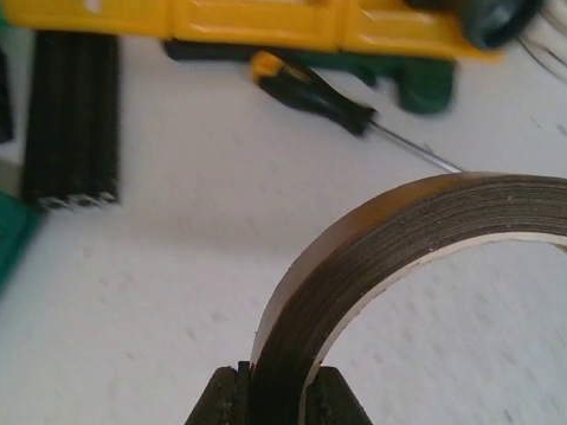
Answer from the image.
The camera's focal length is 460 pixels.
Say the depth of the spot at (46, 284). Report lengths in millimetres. 293 mm
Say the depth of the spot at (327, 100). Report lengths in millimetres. 328 mm
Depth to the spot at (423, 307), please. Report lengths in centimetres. 29.9 cm
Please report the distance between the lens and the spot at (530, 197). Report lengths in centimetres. 7.9 cm
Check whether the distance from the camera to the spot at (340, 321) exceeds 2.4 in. yes
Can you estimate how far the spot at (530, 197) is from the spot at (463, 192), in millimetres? 12 mm
